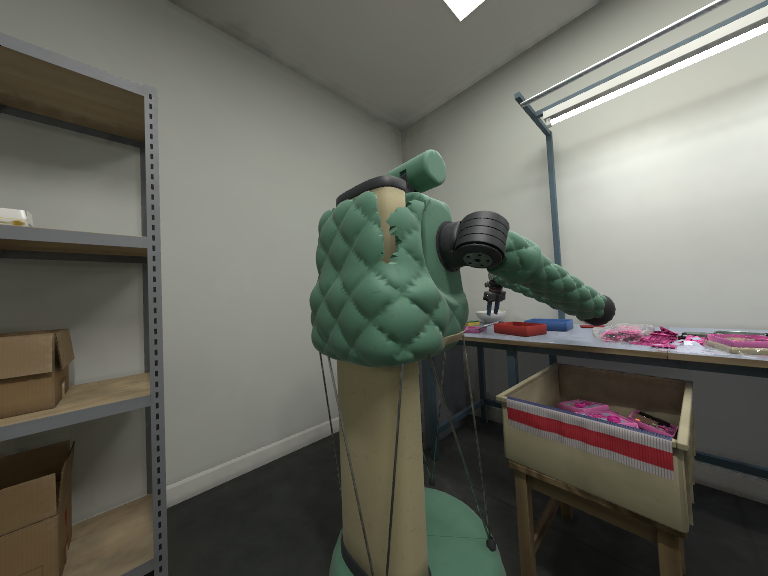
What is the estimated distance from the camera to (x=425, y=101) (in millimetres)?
2289

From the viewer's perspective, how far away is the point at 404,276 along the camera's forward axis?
62.4 centimetres

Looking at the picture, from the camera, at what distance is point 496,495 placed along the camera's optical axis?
1.290 m

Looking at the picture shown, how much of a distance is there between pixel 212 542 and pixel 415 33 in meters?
2.839

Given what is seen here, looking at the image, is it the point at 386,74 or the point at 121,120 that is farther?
the point at 386,74

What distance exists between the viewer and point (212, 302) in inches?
59.15

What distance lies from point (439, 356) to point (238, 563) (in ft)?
4.481

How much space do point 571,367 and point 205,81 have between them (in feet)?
7.911

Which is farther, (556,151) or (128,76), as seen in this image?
(556,151)

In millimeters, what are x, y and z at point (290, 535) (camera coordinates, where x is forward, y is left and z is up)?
(1126, 388, -1028)

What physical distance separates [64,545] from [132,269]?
1039 mm

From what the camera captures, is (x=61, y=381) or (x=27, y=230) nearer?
(x=27, y=230)

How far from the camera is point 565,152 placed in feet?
5.539

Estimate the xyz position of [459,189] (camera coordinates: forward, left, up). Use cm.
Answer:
(222.7, -62.0, 80.9)

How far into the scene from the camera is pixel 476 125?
2112 millimetres

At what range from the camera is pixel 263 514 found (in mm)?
1244

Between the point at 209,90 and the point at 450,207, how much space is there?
5.857 feet

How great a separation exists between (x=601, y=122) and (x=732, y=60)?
47.0 cm

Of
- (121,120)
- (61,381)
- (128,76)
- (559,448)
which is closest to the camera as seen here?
(559,448)

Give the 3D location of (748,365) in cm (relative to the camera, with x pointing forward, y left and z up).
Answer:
(74.9, -100.7, -21.4)

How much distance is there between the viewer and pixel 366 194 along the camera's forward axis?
25.93 inches

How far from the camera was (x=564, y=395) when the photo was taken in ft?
3.977

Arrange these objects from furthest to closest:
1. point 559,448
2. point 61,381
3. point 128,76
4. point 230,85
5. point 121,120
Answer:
1. point 230,85
2. point 128,76
3. point 121,120
4. point 61,381
5. point 559,448
